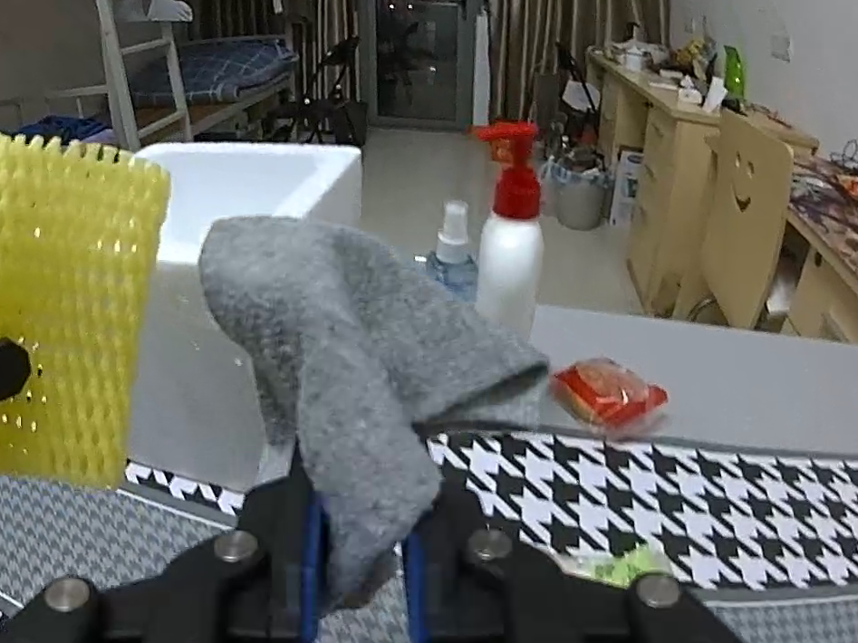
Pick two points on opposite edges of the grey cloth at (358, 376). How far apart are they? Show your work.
Physical size ~ 5.1 cm
Edge pixels: (264, 417), (488, 322)
Apparent size = sqrt((488 - 264)**2 + (417 - 322)**2) = 243 px
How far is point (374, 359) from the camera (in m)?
0.10
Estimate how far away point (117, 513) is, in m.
0.30
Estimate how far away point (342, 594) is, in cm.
8.8
